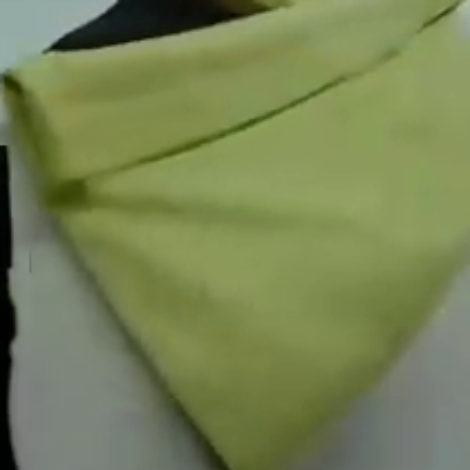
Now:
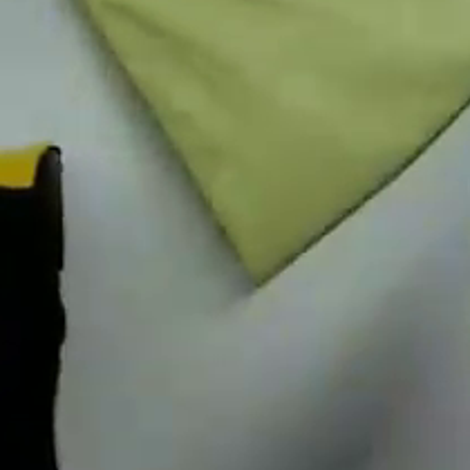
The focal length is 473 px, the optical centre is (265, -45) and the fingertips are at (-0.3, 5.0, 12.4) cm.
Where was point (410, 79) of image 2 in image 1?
[387, 277]
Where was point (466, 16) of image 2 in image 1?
[443, 204]
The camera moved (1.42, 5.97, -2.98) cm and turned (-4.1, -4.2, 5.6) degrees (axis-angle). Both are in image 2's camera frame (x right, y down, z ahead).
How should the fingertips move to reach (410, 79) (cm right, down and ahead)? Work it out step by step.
In image 1: (387, 277)
Lens distortion: too large to triangulate
Depth: about 21.1 cm
Right of the camera: about 6.9 cm
Down from the camera: about 5.9 cm
From the fingertips = (right, down, depth) - fingertips = (6.9, 5.9, 21.1) - (-0.3, 5.0, 12.4) = (7.2, 0.9, 8.7) cm
If I closed now, would that point be between the fingertips? no
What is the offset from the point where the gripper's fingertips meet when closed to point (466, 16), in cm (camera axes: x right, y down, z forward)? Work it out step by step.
In image 1: (443, 204)
Lens distortion: too large to triangulate
Depth: about 27.5 cm
Right of the camera: about 12.6 cm
Down from the camera: about 3.8 cm
From the fingertips = (right, down, depth) - fingertips = (12.6, 3.8, 27.5) - (-0.3, 5.0, 12.4) = (12.9, -1.2, 15.1) cm
If I closed now, would that point be between the fingertips? no
